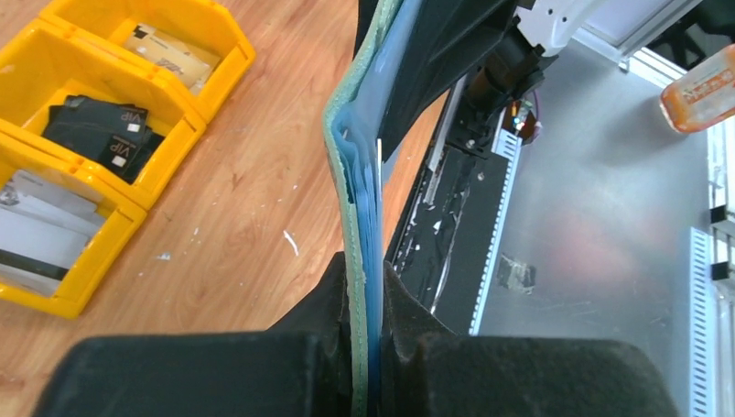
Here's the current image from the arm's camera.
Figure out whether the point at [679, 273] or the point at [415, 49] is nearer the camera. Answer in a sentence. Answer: When the point at [415, 49] and the point at [679, 273] are compared by distance to the camera, the closer is the point at [415, 49].
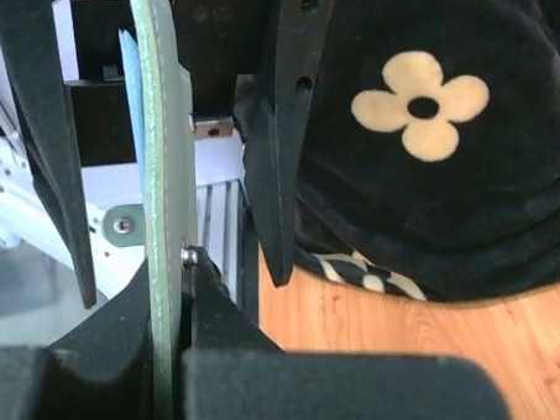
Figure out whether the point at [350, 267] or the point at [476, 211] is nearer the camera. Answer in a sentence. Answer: When the point at [476, 211] and the point at [350, 267] are compared by distance to the camera, the closer is the point at [476, 211].
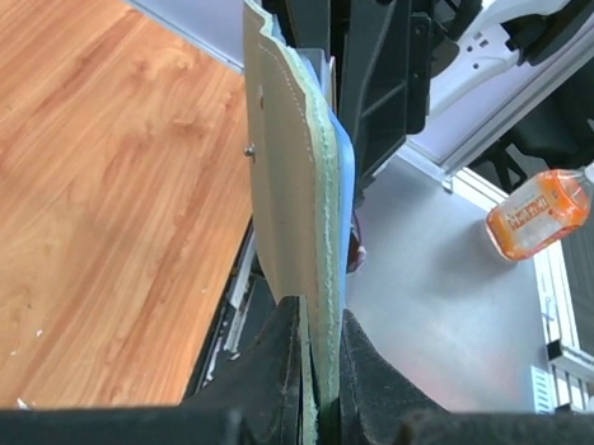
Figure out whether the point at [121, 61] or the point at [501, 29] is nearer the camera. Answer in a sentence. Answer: When the point at [501, 29] and the point at [121, 61] are compared by distance to the camera, the closer is the point at [501, 29].
